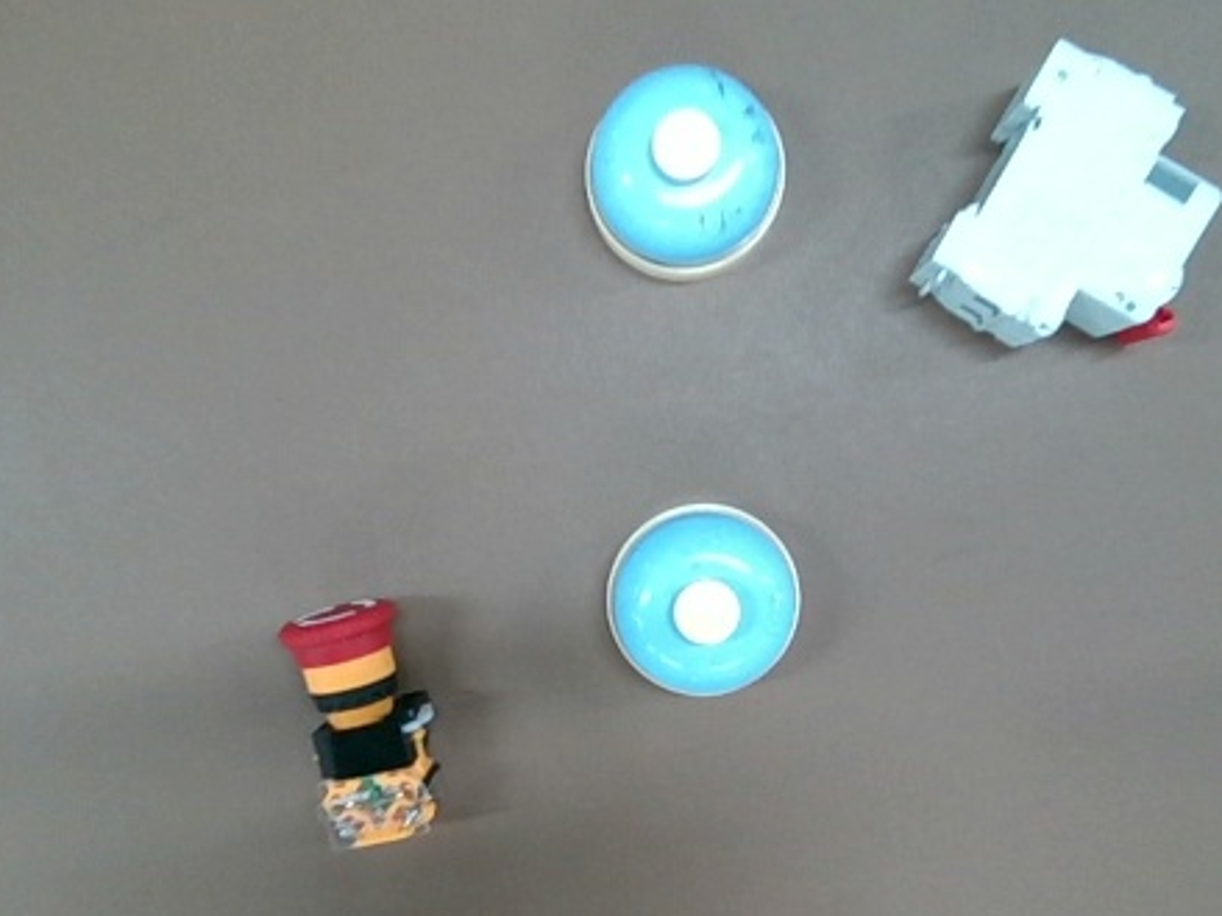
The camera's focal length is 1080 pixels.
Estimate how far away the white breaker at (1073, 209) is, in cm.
32.3
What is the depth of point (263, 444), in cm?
36.7
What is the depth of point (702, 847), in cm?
37.5
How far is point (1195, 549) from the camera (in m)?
0.36
